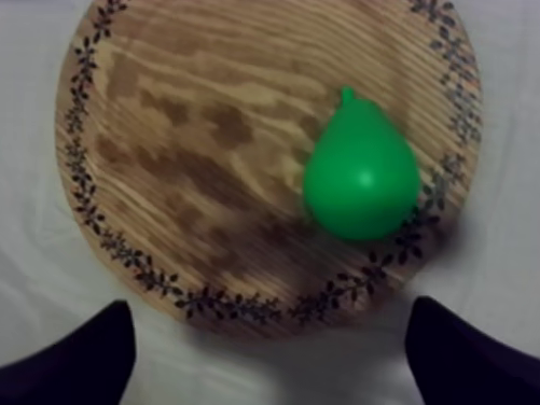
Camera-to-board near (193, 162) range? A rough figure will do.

~12 inches

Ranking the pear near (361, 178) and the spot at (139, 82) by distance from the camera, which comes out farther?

The spot at (139, 82)

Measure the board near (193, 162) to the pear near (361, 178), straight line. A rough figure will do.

~5 inches

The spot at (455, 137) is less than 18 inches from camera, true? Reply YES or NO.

YES

